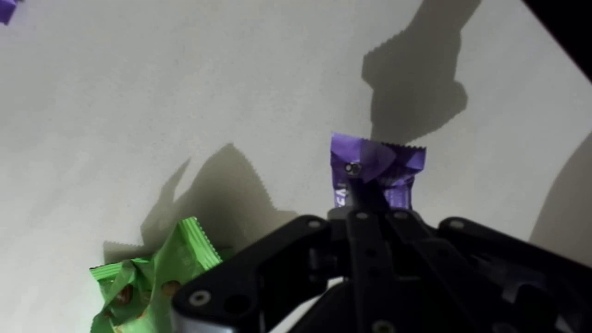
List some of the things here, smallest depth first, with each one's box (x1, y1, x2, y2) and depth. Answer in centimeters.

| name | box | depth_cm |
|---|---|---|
| purple candy wrapper | [331, 133, 426, 209] | 16.6 |
| green snack packet | [90, 217, 222, 333] | 19.8 |

